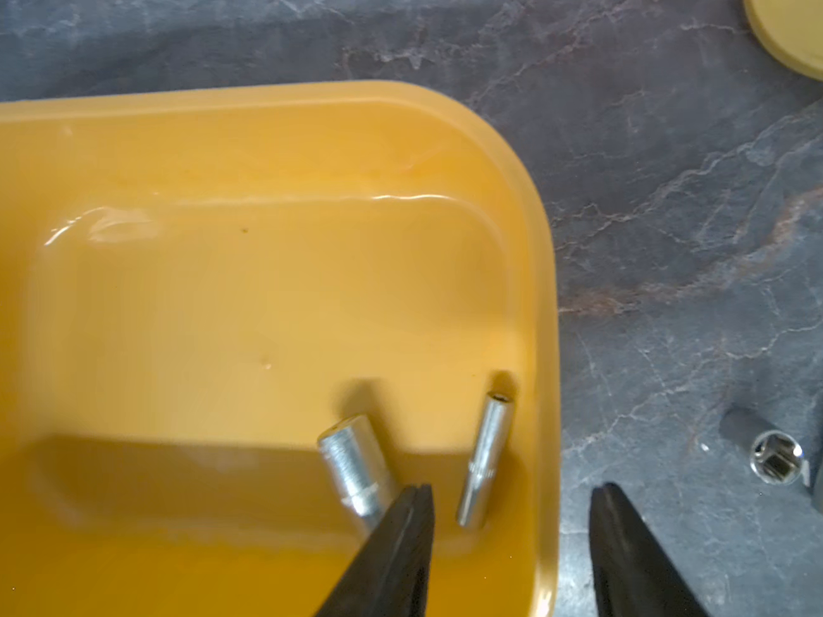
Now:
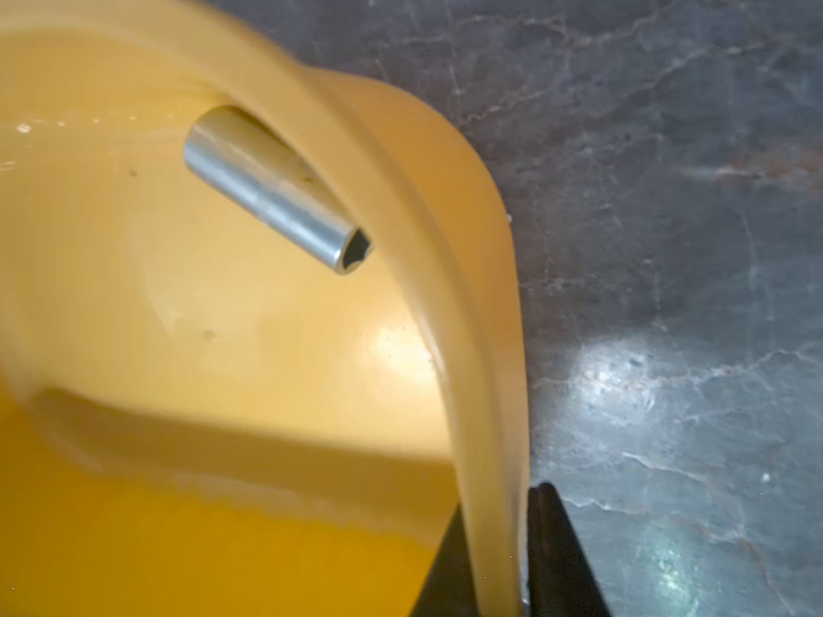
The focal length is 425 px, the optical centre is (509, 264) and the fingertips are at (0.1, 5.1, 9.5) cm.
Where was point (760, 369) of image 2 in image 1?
[614, 432]
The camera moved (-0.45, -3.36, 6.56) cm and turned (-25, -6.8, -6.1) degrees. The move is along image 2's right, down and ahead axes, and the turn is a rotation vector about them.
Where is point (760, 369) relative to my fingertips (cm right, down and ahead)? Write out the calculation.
In image 1: (614, 432)
Lens distortion: small
With the camera's turn undone = (614, 432) rotated by (25, 6.8, 6.1) degrees = (652, 253)
Shift in y = 253 - 369 = -116 px
Pixels from centre = 253 - 264 = -11 px
Depth = (focal length * move down - pixels from centre * move ahead) / shift = (425 * (-3.36) - (-11) * 6.56) / (-116) = (-1428 - (-72.16)) / (-116) = -1355.84 / (-116) = 11.7 cm
Right of the camera: about 6.9 cm
Down from the camera: about 2.7 cm
Offset = (right, down, depth) - fingertips = (6.9, 2.7, 11.7) - (0.1, 5.1, 9.5) = (6.8, -2.4, 2.2) cm
Between the fingers? no
